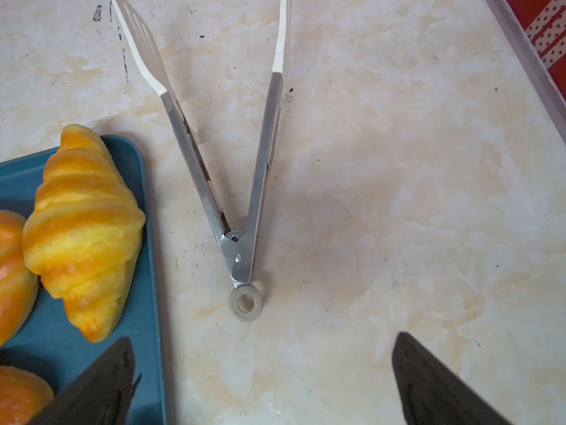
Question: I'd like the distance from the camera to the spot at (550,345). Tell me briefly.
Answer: Depth: 0.194 meters.

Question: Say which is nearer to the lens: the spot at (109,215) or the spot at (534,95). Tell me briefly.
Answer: The spot at (109,215) is nearer the lens.

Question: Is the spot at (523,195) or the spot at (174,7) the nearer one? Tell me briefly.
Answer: The spot at (523,195) is closest.

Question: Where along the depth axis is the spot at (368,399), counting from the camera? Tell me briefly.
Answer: 0.190 meters or so.

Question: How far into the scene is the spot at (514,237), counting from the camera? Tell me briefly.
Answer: Approximately 0.210 meters.

